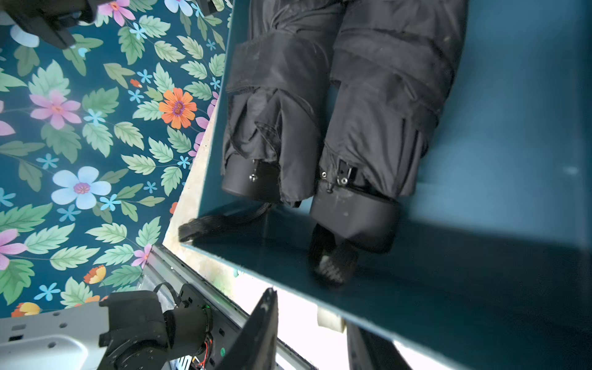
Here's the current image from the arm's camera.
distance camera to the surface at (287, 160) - 10 cm.
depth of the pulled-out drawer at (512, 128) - 8 cm.
